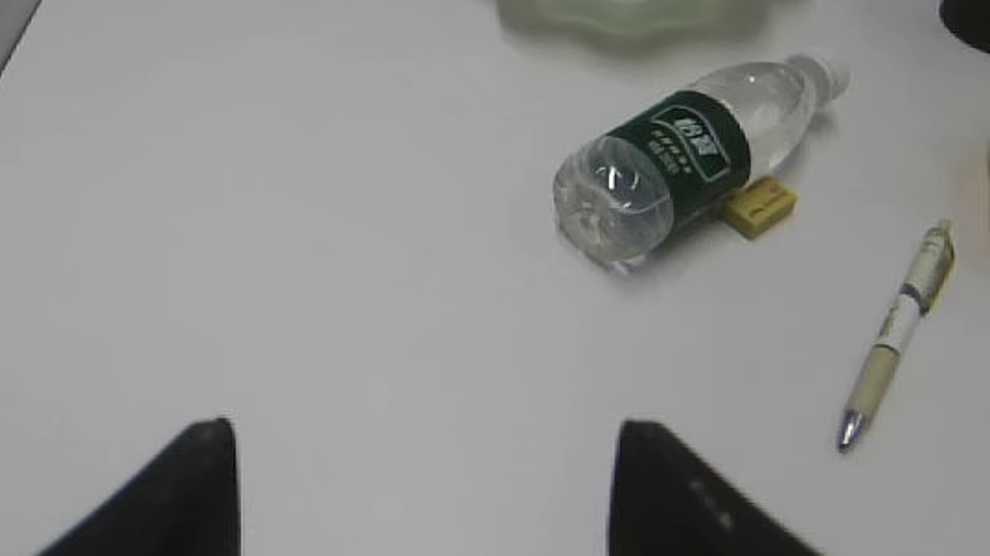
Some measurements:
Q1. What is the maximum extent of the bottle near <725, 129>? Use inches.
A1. My estimate is 6.8 in.

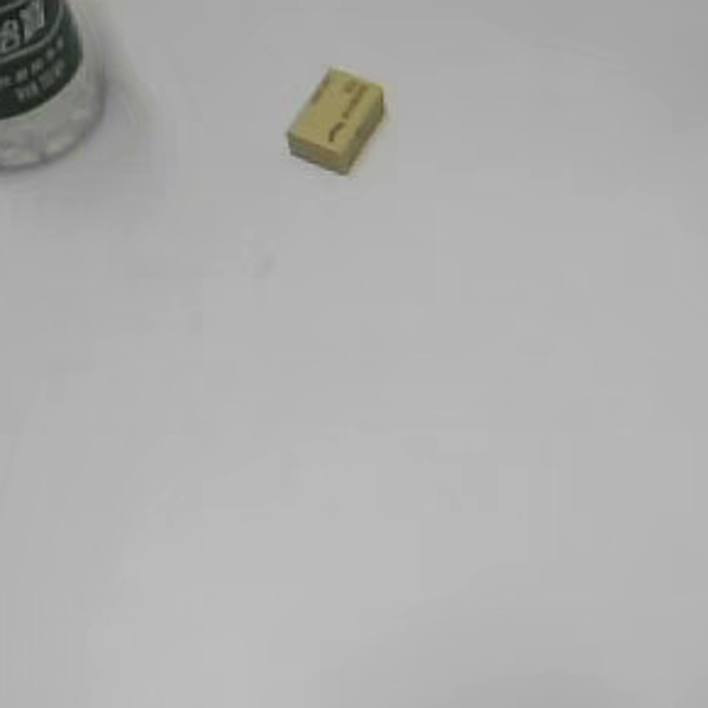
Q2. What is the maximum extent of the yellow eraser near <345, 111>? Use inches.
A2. My estimate is 1.3 in.

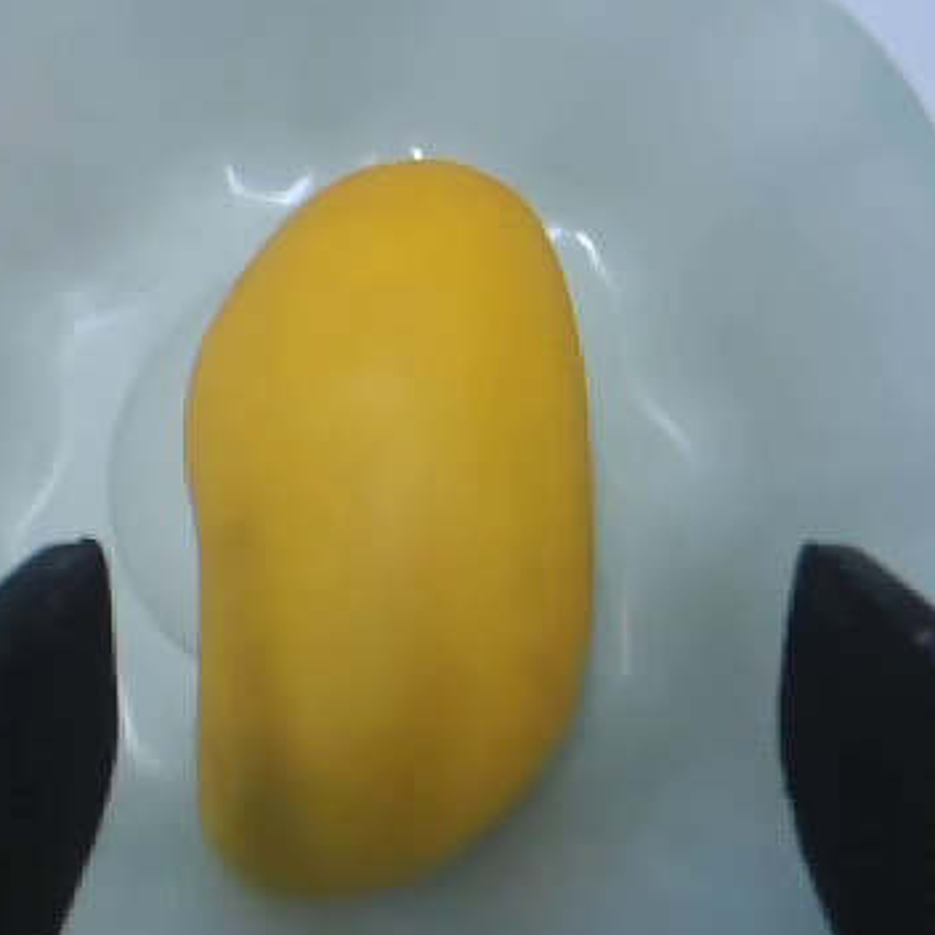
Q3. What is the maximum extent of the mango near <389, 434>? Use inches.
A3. My estimate is 4.3 in.

